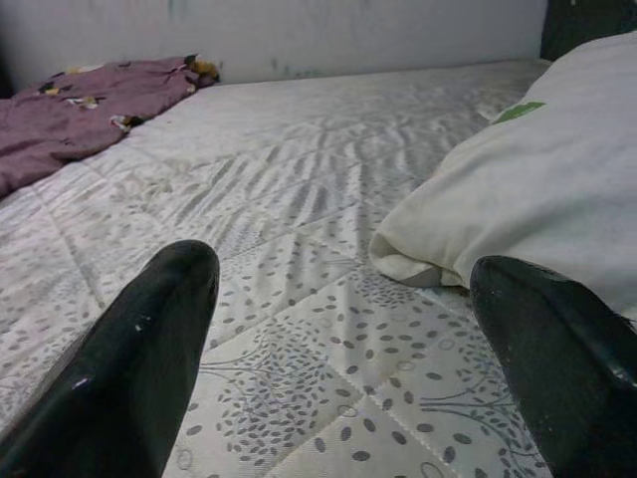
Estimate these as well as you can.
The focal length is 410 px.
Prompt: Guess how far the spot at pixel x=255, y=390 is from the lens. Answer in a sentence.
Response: The image puts the spot at pixel x=255, y=390 at a depth of 0.261 meters.

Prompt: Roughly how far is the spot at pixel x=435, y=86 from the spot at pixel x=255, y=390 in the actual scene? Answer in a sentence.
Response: As the crow flies, the spot at pixel x=435, y=86 to the spot at pixel x=255, y=390 is 1.025 meters.

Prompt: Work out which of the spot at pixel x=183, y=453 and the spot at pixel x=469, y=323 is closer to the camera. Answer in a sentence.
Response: Depth-wise, of the spot at pixel x=183, y=453 and the spot at pixel x=469, y=323, the nearer is the spot at pixel x=183, y=453.

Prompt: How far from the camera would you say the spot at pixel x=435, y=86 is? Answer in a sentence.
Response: The camera is separated from the spot at pixel x=435, y=86 by 1.079 meters.

